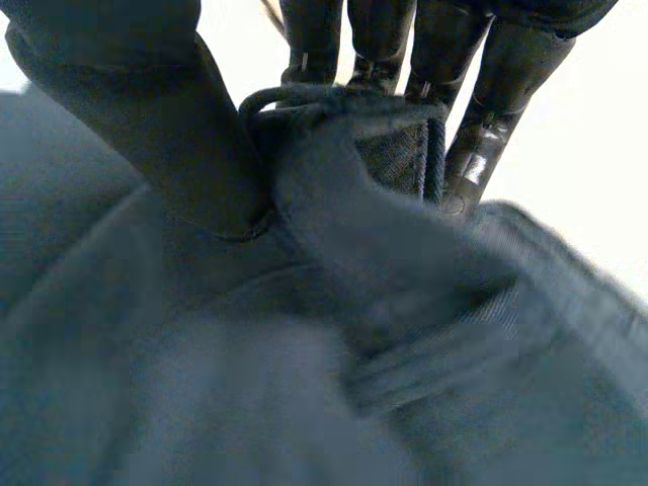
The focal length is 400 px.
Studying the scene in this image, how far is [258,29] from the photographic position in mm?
460

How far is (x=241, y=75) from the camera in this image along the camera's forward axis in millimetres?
399
